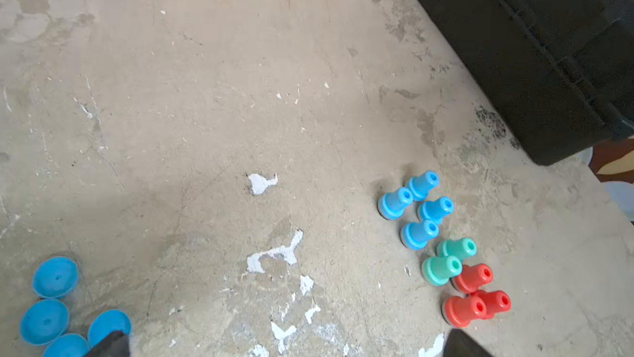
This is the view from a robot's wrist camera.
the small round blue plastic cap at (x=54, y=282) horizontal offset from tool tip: 6.4 inches left
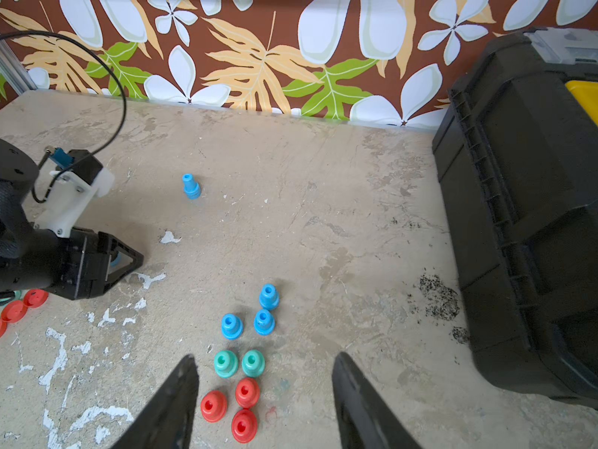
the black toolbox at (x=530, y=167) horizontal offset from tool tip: 10.4 inches right
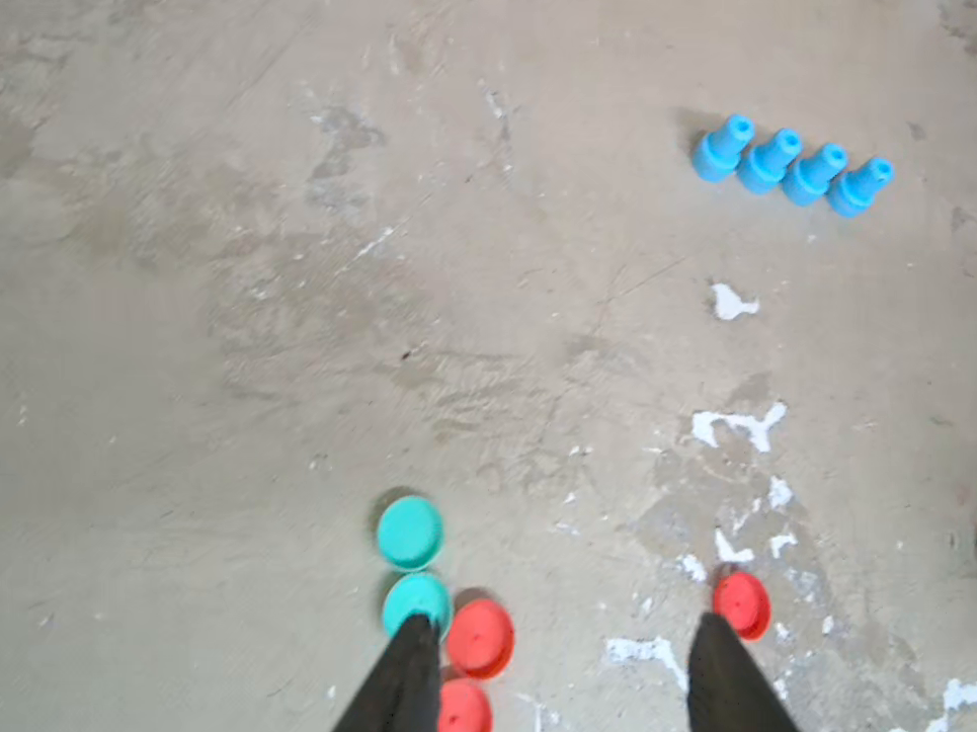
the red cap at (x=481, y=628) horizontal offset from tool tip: 1.4 inches left
